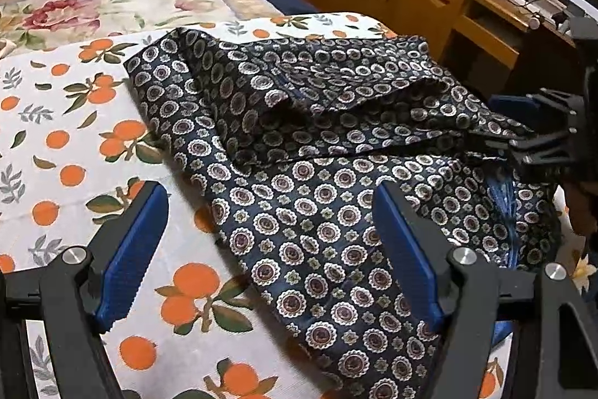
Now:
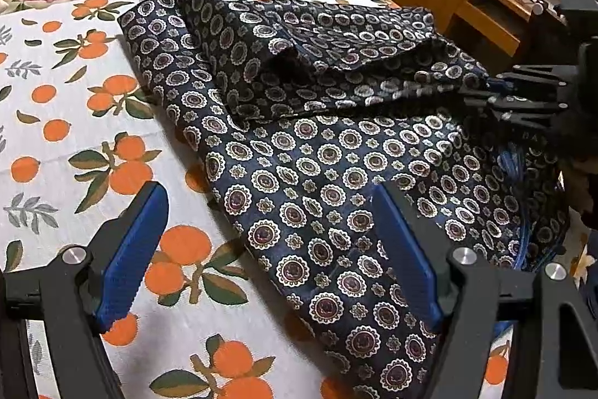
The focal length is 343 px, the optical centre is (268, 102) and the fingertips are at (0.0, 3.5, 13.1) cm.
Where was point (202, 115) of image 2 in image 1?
[207, 163]
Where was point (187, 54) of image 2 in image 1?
[191, 99]
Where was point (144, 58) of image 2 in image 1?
[151, 105]
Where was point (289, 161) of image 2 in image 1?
[288, 202]
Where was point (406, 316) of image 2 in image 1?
[394, 341]
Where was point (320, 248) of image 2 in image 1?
[315, 283]
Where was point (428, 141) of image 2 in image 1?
[419, 176]
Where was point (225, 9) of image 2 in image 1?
[224, 58]
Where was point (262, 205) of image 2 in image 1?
[264, 246]
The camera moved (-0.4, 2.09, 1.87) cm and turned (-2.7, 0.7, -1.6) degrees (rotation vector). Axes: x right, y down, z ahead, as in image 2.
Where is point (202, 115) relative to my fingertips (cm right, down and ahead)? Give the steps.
Match in image 1: (207, 163)
Lens distortion: small
Corrected for the turn = (207, 163) rotated by (2.7, -0.7, 1.6) degrees = (202, 145)
Parallax in y = 145 - 115 = 30 px
Pixels from centre = 145 - 102 = 43 px
Depth = (focal length * move down - pixels from centre * move ahead) / parallax = (343 * 2.09 - 43 * 1.87) / 30 = (716.87 - 80.41) / 30 = 636.46 / 30 = 21.2 cm
Right of the camera = (x - centre x) * depth / focal length = (202 - 268) * 21.2 / 343 = -4.1 cm
Down from the camera = (y - centre y) * depth / focal length = (115 - 102) * 21.2 / 343 = 0.8 cm
From the fingertips = (right, down, depth) - fingertips = (-4.1, 0.8, 21.2) - (0.0, 3.5, 13.1) = (-4.1, -2.7, 8.1) cm
If I closed now, would that point be between the fingertips? no
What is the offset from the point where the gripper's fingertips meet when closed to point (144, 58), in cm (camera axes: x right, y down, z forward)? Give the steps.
Match in image 1: (151, 105)
Lens distortion: too large to triangulate
Estimated depth ~ 25.3 cm
Right of the camera ~ -9.7 cm
Down from the camera ~ -3.4 cm
From the fingertips = (right, down, depth) - fingertips = (-9.7, -3.4, 25.3) - (0.0, 3.5, 13.1) = (-9.7, -6.9, 12.2) cm
If I closed now, would that point be between the fingertips? no
